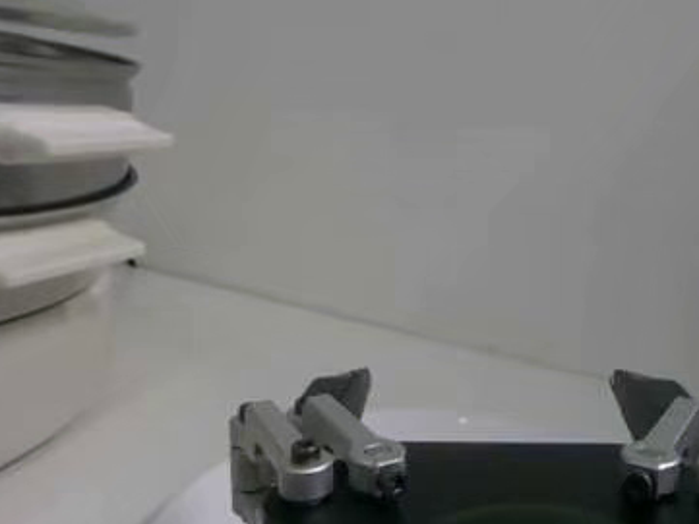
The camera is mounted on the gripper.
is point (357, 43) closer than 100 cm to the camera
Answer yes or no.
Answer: yes
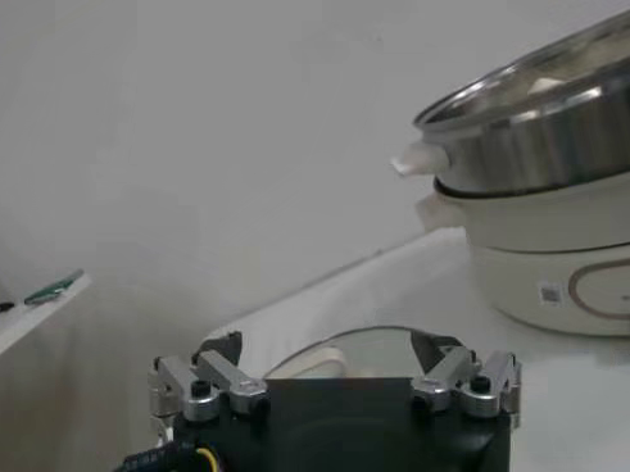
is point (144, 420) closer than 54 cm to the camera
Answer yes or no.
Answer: no
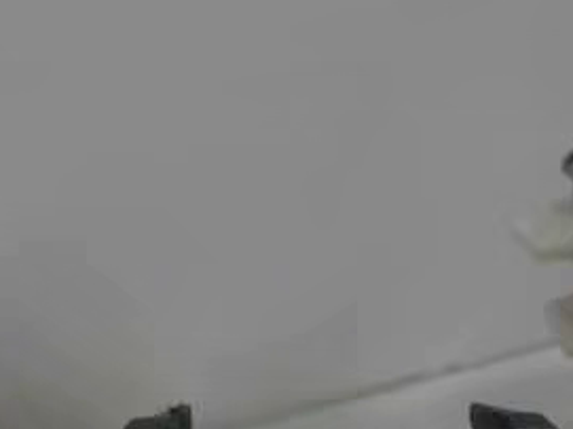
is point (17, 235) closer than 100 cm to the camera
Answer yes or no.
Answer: yes
